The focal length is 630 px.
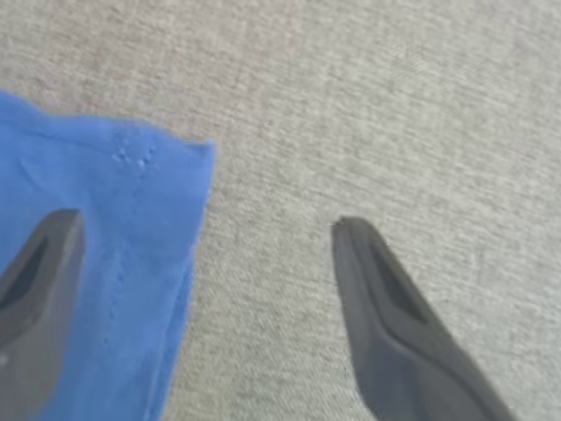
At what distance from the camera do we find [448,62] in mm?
161

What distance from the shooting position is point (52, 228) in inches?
3.78

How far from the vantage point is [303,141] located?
0.14 m

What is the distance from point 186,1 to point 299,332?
0.08m

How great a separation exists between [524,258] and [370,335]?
0.297ft

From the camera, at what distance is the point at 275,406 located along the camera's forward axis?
0.14 m

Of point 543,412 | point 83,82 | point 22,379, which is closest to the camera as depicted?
point 22,379

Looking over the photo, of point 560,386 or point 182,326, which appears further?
point 560,386

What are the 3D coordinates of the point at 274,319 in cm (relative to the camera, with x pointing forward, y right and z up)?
(14.0, -0.2, -2.4)

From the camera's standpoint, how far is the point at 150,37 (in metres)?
0.13

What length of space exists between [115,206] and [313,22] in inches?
2.51

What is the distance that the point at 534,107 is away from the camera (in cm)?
16.9

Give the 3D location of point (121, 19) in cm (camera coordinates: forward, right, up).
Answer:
(13.1, -3.4, 4.1)

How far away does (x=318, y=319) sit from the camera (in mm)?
143

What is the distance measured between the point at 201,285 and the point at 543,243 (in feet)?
0.29

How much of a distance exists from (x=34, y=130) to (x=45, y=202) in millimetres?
15

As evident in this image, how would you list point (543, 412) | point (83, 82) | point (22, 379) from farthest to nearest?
point (543, 412) > point (83, 82) > point (22, 379)

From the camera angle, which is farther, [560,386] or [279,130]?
[560,386]

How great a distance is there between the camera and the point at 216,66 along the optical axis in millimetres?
138

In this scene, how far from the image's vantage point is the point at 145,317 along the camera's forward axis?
0.13 m

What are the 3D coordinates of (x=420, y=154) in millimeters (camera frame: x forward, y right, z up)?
(156, 33, 14)

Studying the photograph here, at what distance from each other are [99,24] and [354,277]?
77 millimetres

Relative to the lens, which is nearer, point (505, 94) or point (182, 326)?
point (182, 326)
